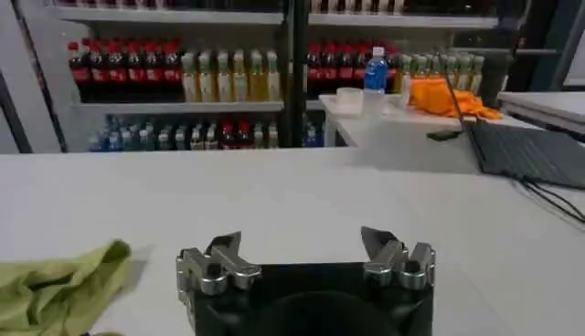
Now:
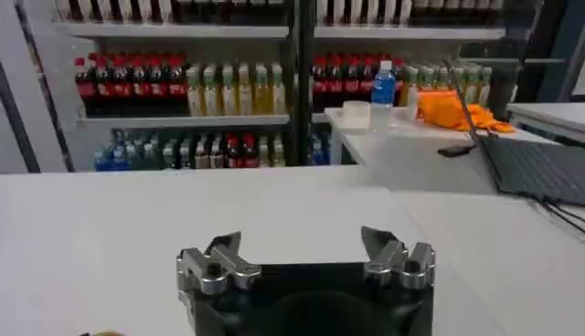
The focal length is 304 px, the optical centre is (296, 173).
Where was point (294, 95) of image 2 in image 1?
[289, 82]
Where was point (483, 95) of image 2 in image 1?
[475, 83]
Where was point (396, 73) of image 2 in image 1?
[389, 61]
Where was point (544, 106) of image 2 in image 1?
[535, 95]
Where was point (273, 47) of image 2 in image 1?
[268, 34]
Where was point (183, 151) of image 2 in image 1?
[178, 137]
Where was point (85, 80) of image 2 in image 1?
[79, 65]
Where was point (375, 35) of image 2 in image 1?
[368, 22]
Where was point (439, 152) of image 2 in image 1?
[428, 136]
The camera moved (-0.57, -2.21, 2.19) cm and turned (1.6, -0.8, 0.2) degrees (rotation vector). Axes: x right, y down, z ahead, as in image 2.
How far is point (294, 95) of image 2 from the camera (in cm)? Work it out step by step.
Match in image 1: (289, 82)
Lens distortion: small
Without the rotation = (289, 82) rotated by (-1.6, 0.8, -0.2) degrees = (293, 91)
Shift in y = 91 − 95 = -4 px, too small to triangulate
Depth by eye ≈ 123.7 cm
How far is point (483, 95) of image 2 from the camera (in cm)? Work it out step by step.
Match in image 1: (475, 83)
Lens distortion: small
Without the rotation = (475, 83) rotated by (-1.6, 0.8, -0.2) degrees = (479, 91)
Shift in x = 479 − 483 = -4 px, too small to triangulate
Depth by eye ≈ 143.4 cm
